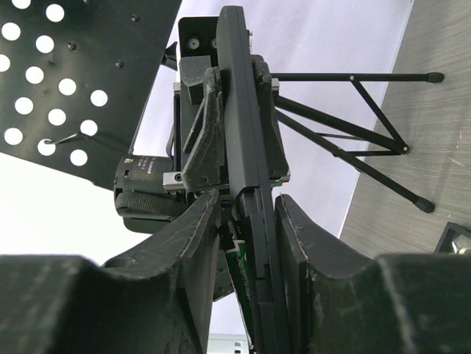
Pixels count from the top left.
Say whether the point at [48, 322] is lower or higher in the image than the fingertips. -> The point at [48, 322] is lower in the image.
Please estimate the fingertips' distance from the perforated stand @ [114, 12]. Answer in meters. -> The fingertips are 0.415 m from the perforated stand @ [114, 12].
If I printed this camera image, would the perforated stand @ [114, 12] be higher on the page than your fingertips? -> Yes.
